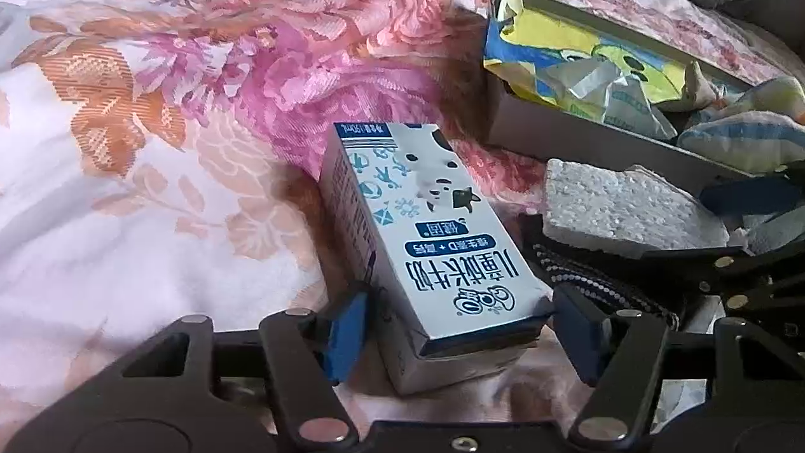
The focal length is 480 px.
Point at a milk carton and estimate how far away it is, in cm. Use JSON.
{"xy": [460, 301], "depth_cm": 15.4}
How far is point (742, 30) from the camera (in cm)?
99.7
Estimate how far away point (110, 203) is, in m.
0.107
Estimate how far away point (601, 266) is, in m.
0.210
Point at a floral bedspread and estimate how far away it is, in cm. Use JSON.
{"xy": [146, 100], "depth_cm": 14.9}
